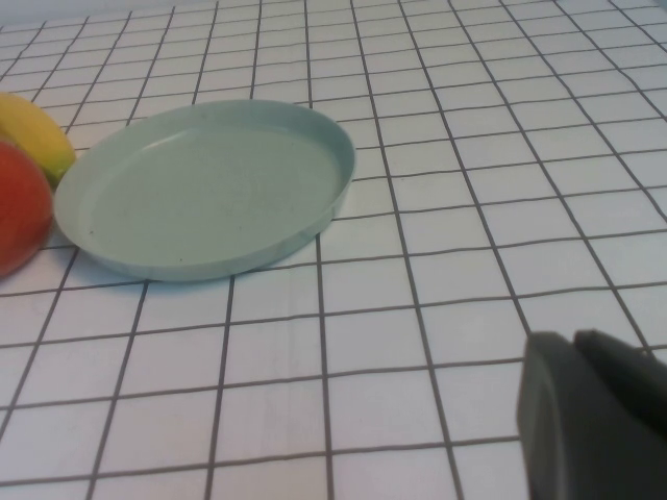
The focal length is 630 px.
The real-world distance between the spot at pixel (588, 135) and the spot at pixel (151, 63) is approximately forty-three centimetres.
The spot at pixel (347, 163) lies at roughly forty-four centimetres from the camera.
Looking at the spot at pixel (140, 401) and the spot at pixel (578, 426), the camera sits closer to the spot at pixel (578, 426).
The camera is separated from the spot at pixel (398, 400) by twenty-nine centimetres.
